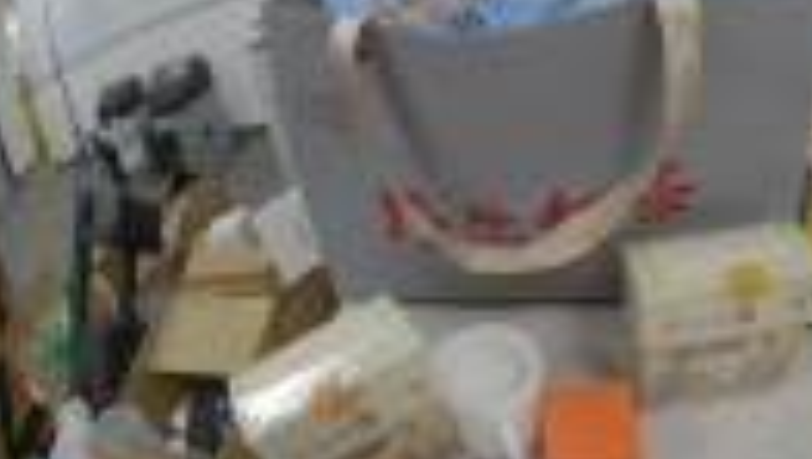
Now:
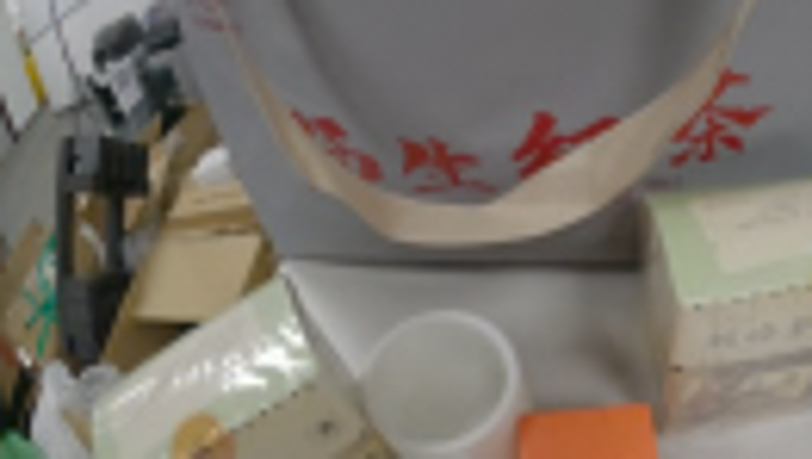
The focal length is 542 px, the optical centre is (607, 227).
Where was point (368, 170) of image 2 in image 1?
[441, 226]
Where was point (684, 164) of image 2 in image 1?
[647, 222]
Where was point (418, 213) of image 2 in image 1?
[478, 253]
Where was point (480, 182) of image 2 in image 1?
[515, 236]
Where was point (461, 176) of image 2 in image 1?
[503, 231]
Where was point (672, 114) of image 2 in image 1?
[634, 191]
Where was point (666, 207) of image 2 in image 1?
[634, 248]
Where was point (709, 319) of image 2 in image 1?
[659, 310]
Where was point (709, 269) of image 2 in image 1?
[659, 281]
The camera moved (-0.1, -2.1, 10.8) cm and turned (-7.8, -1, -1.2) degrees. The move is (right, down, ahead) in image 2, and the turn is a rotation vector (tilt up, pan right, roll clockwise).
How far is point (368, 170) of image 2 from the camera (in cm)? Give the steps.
In image 1: (441, 226)
Lens distortion: too large to triangulate
Estimated depth ≈ 18.5 cm
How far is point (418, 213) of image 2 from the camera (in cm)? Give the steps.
In image 1: (478, 253)
Lens distortion: too large to triangulate
Estimated depth ≈ 17.2 cm
